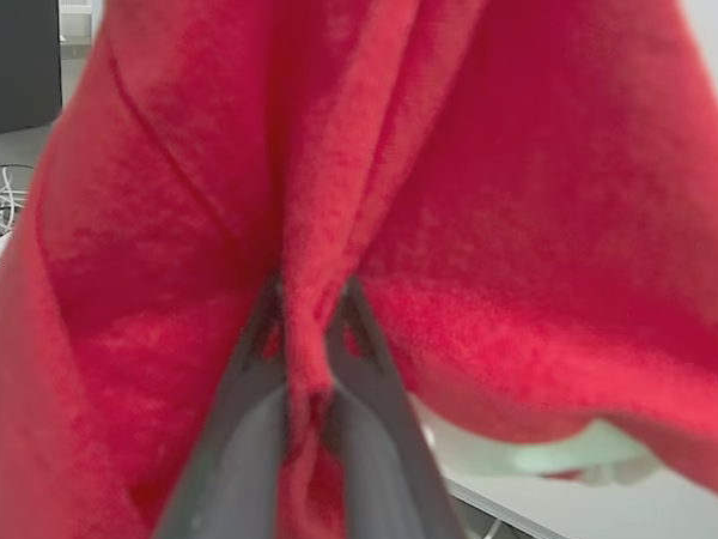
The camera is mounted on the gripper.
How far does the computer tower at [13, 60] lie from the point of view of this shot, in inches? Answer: Its depth is about 70.4 inches.
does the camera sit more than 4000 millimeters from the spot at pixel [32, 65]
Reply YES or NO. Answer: NO
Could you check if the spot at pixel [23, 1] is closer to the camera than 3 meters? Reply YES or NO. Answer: YES
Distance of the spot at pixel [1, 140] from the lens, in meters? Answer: I'd estimate 1.778 meters.
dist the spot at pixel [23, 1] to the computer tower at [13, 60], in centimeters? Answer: Best guess: 18.6 centimeters.
